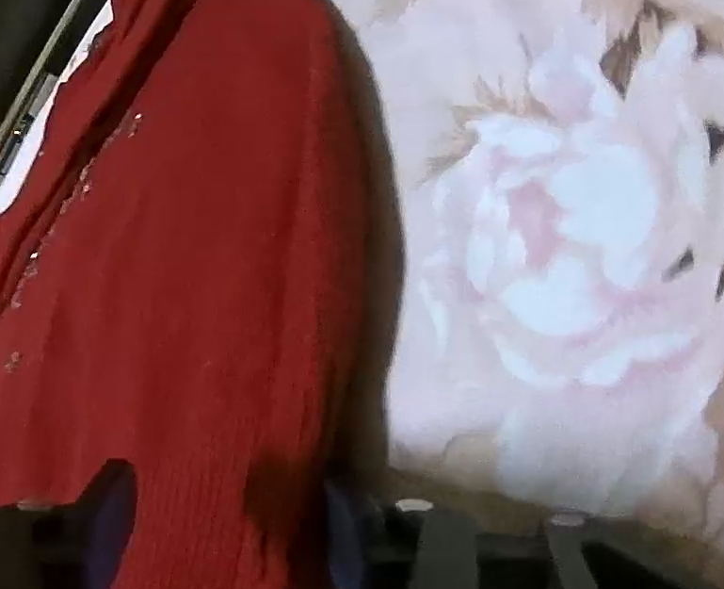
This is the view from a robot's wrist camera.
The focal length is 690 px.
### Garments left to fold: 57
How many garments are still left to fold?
There are 57 garments left to fold.

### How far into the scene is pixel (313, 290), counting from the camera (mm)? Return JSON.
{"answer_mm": 170}

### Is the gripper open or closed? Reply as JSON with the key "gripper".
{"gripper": "open"}

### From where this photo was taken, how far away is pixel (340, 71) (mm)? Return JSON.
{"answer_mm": 213}

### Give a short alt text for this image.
Red knitted garment on flower-patterned fabric

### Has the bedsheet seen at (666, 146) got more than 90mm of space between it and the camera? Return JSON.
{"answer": true}

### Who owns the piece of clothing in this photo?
The photo can't show who owns it, so I can't tell.

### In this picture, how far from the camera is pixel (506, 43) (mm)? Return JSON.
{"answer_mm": 165}

